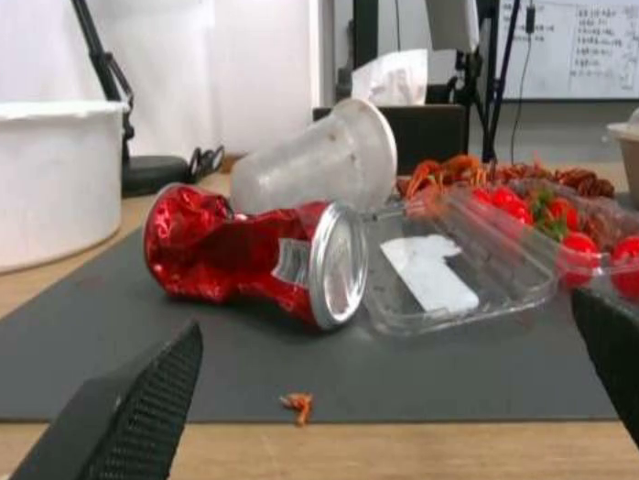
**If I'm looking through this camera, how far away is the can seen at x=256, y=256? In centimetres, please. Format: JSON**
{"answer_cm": 25.7}

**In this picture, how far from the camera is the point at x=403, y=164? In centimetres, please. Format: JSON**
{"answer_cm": 67.8}

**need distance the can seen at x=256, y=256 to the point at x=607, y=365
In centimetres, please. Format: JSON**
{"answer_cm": 19.1}

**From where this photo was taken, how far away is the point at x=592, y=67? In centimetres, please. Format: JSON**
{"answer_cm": 232.9}

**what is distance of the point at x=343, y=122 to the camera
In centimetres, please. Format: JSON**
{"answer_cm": 41.6}

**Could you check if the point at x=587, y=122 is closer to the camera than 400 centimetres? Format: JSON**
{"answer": true}

